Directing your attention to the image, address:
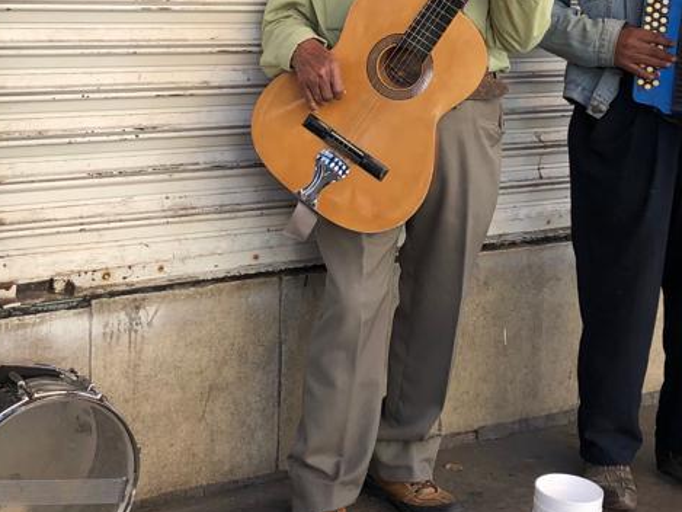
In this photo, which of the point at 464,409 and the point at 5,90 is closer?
the point at 5,90

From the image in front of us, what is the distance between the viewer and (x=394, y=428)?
12.9 ft

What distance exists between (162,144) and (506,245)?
4.62 ft

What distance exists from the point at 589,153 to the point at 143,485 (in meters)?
1.75

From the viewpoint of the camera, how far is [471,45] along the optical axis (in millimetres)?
3389

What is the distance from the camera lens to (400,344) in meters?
3.86

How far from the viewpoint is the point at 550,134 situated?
179 inches

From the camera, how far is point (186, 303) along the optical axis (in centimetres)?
385

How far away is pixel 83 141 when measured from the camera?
3.58m

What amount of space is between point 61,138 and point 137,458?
0.93 meters

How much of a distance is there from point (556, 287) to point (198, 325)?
1464 millimetres

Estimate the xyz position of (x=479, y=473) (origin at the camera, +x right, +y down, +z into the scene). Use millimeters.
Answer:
(467, 735, 4341)

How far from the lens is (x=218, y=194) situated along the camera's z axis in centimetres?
388

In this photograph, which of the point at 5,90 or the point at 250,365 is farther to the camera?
the point at 250,365

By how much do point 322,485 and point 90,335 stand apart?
2.66 ft

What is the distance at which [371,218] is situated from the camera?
3.43 meters

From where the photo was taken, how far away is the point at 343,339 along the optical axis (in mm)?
3567

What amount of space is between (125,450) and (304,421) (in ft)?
1.83

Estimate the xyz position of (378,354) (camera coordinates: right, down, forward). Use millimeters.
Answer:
(108, 283, 3658)

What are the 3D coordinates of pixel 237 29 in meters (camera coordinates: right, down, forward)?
(-0.32, -0.70, 3.78)

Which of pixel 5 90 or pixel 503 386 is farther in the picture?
pixel 503 386
